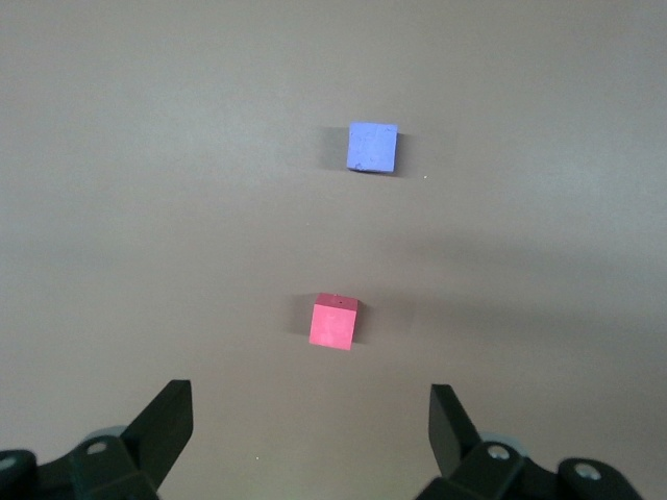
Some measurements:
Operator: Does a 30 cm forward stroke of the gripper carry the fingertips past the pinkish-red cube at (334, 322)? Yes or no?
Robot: No
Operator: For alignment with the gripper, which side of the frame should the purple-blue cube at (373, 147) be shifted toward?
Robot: Left
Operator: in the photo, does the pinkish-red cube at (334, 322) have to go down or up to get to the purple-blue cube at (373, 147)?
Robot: Up
